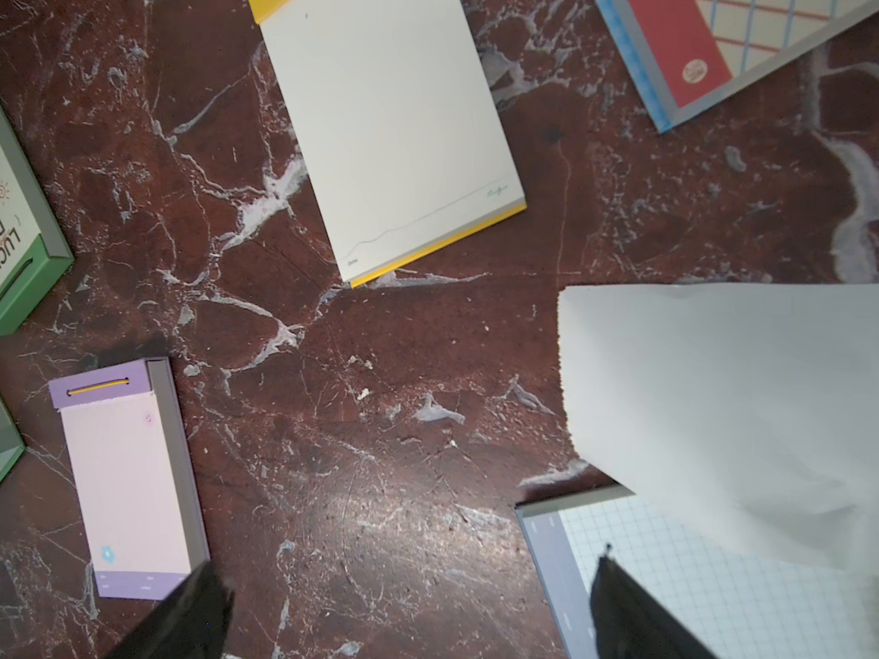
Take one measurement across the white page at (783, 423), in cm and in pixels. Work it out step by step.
Physical size: about 9.0 cm
Opposite edges: (782, 285), (785, 558)
Size in the image = sqrt((785 - 782)^2 + (558 - 285)^2) = 273 px
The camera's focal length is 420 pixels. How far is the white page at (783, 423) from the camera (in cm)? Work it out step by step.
Distance = focal length * physical size / size in the image = 420 * 9.0 / 273 = 13.8 cm
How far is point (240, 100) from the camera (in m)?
0.230
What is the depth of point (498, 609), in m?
0.206
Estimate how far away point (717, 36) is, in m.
0.143
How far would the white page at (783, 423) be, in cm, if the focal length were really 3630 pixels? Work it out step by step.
Distance = focal length * physical size / size in the image = 3630 * 9.0 / 273 = 119.7 cm
